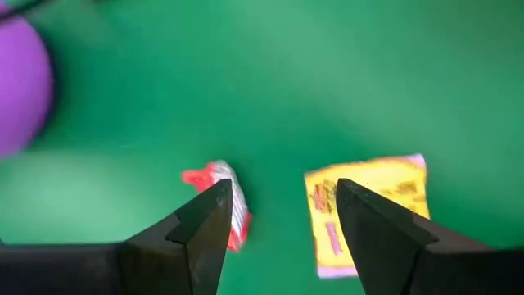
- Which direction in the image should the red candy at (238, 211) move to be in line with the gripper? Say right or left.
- right
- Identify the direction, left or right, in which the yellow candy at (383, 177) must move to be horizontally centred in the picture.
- left
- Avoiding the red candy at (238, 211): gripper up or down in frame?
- up
